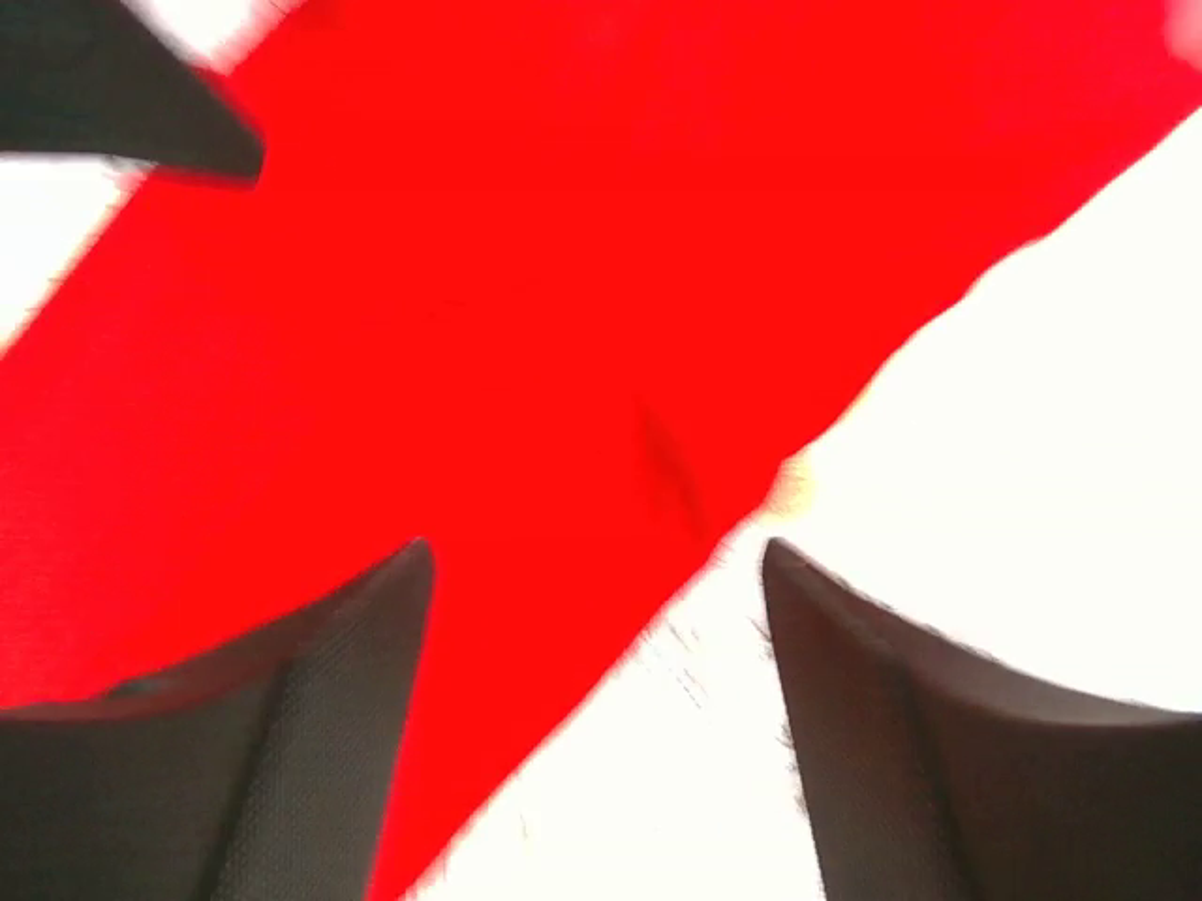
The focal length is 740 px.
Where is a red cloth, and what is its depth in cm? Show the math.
Location: (560, 263)
Opposite edges: (269, 38), (740, 515)
Span in the image = sqrt((740 - 269)^2 + (515 - 38)^2) = 670 px
Actual span ≈ 23.7 cm
Depth = focal length * actual span / span in the image = 740 * 23.7 / 670 = 26.2 cm
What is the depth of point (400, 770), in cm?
25.9
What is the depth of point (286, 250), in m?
0.261
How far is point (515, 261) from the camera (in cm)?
25.1
